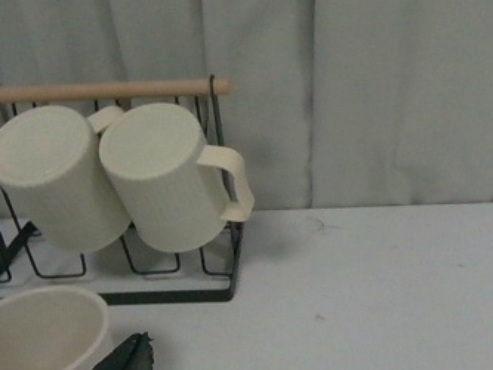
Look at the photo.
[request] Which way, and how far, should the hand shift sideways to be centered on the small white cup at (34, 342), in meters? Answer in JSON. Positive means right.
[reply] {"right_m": -0.204}
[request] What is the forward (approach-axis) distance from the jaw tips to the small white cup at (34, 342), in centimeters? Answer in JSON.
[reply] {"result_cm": 22.3}
